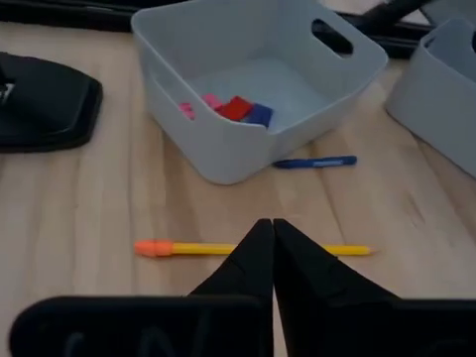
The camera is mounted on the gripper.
To move the view from the yellow pencil at (206, 249) over to the blue pen at (315, 161), should the frame pan right or left? Return JSON.
Answer: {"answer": "right"}
Scanning the photo from the right edge inward, does the yellow pencil at (206, 249) show up later than the blue pen at (315, 161)? Return JSON.
Answer: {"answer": "yes"}
If the photo were read like a map with north at the top, which of the blue pen at (315, 161) or the yellow pencil at (206, 249) would be further south? Return JSON.
Answer: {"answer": "the yellow pencil"}
